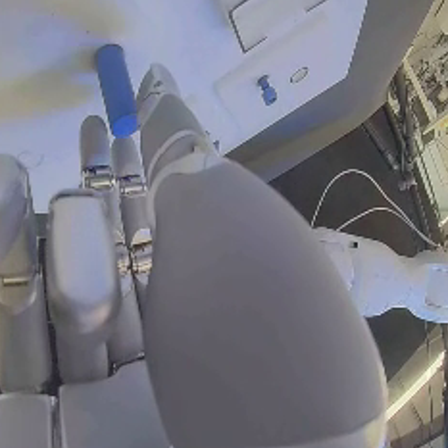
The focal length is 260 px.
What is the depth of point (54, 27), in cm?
11.1
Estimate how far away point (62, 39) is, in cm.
11.9
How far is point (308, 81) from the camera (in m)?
0.275
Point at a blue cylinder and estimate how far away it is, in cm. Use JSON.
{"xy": [110, 60], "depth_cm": 12.8}
